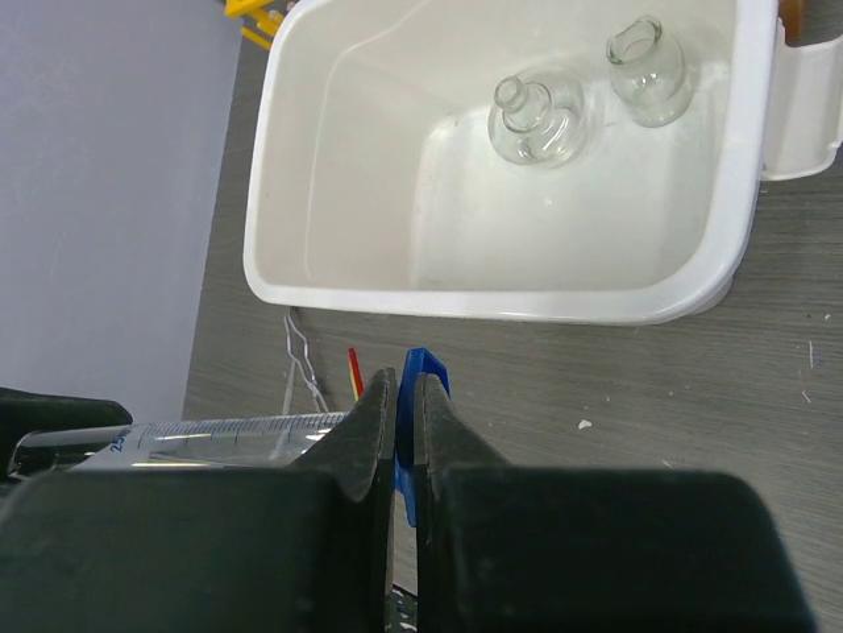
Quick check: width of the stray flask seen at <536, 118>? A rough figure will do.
approx. 7 centimetres
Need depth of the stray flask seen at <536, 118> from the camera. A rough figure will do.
approx. 38 centimetres
